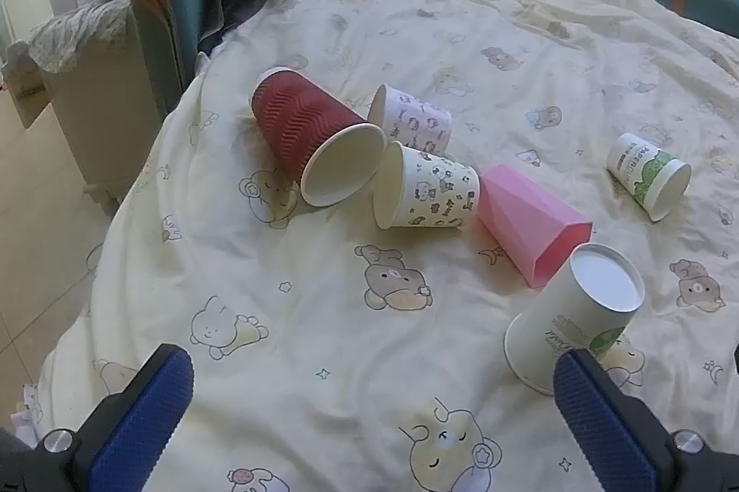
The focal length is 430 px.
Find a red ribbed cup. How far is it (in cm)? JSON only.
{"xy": [298, 116], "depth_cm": 34.6}
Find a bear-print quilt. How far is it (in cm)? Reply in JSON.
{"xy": [359, 472], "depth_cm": 19.3}
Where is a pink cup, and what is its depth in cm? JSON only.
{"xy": [536, 229], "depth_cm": 29.7}
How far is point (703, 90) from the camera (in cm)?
56.9
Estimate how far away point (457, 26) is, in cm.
71.2
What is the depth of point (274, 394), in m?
0.213
